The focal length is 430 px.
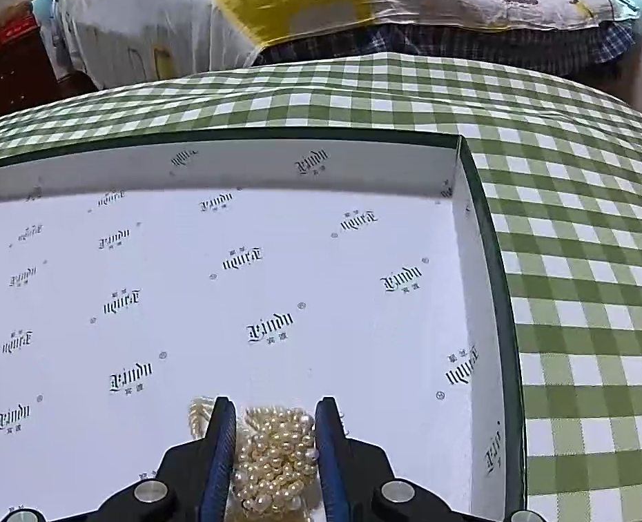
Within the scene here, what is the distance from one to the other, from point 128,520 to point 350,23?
60.2 centimetres

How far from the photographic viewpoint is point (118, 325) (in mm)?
170

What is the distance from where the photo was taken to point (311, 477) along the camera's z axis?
114 mm

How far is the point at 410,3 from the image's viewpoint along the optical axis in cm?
56.1

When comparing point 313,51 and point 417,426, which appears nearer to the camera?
point 417,426

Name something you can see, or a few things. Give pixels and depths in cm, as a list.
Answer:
- box [206,154]: 22.5 cm

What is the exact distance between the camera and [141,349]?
16.1 cm

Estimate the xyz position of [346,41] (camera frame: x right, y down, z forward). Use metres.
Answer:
(0.042, -0.306, 0.538)

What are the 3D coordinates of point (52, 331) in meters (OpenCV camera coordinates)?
(-0.126, 0.031, 0.169)

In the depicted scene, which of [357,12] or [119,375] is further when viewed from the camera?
[357,12]

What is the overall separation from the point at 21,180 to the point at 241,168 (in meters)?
0.170

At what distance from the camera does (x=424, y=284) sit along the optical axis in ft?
0.587

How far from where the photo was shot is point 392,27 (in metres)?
0.558

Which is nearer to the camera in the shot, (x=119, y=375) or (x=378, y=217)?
(x=119, y=375)

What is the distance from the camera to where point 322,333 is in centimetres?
16.3

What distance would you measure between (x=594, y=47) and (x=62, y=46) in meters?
2.311

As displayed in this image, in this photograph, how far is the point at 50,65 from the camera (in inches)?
64.09

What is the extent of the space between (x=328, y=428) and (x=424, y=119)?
235 millimetres
